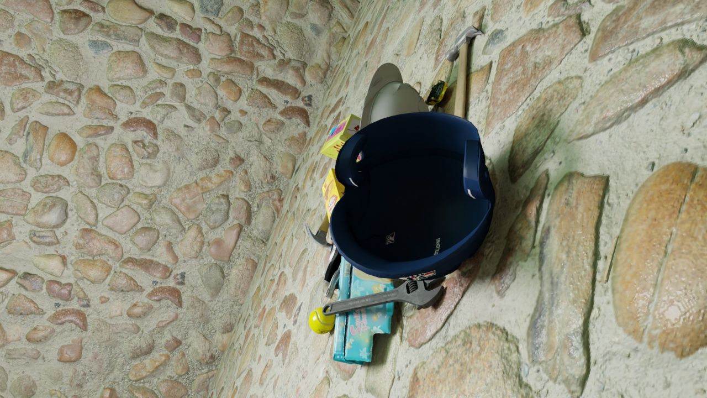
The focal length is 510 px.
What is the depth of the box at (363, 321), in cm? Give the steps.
Edges: (344, 258), (336, 361)
Real span across the line of sight: about 20.2 cm
Span in the image = sqrt((344 - 336)^2 + (361 - 258)^2) = 103 px
Distance = focal length * real span / span in the image = 510 * 20.2 / 103 = 100.0 cm
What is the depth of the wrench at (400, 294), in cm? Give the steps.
Edges: (326, 304), (441, 296)
Real span across the line of sight: about 20.5 cm
Span in the image = sqrt((441 - 326)^2 + (304 - 296)^2) = 115 px
Distance = focal length * real span / span in the image = 510 * 20.5 / 115 = 90.9 cm
